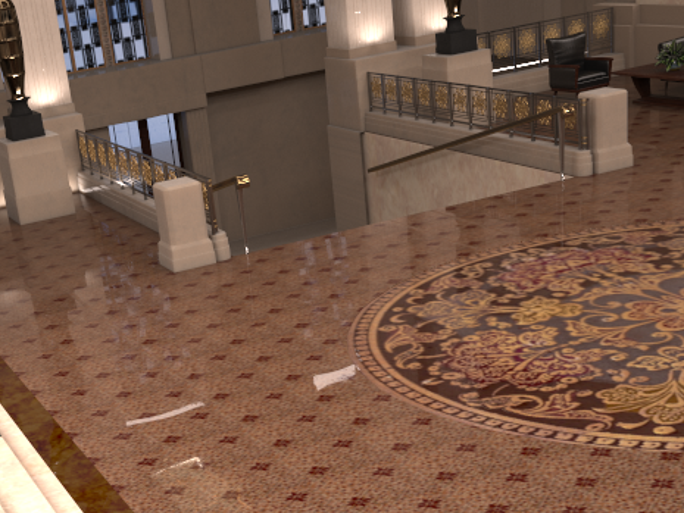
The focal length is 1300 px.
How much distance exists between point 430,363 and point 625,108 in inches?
243

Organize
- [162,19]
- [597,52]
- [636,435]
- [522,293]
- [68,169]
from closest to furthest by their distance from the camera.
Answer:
1. [636,435]
2. [522,293]
3. [68,169]
4. [597,52]
5. [162,19]

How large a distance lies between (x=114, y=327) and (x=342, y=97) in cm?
887

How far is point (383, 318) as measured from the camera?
10.6 m

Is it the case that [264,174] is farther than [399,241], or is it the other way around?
[264,174]

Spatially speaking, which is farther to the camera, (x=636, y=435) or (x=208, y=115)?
(x=208, y=115)

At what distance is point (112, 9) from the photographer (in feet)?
81.4

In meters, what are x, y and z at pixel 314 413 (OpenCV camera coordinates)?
(-0.18, 1.05, 8.72)

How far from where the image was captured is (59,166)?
621 inches

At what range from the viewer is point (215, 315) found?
11171mm

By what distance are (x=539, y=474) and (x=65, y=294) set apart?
6.23 meters

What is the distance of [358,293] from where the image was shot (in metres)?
11.3

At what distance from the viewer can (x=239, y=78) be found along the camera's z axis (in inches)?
990

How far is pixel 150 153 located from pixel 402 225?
1248cm

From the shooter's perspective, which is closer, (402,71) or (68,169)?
(68,169)

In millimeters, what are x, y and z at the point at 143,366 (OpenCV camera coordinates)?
(-1538, 839, 10036)

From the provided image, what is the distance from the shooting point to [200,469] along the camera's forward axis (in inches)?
314

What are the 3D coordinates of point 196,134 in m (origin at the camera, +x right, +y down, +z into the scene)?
(-2.76, -2.28, 25.04)

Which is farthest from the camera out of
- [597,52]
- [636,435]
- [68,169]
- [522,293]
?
[597,52]

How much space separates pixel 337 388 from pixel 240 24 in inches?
673

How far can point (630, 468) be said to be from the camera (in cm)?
745

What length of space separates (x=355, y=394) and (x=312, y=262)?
11.9ft

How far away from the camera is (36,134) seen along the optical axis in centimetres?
1572
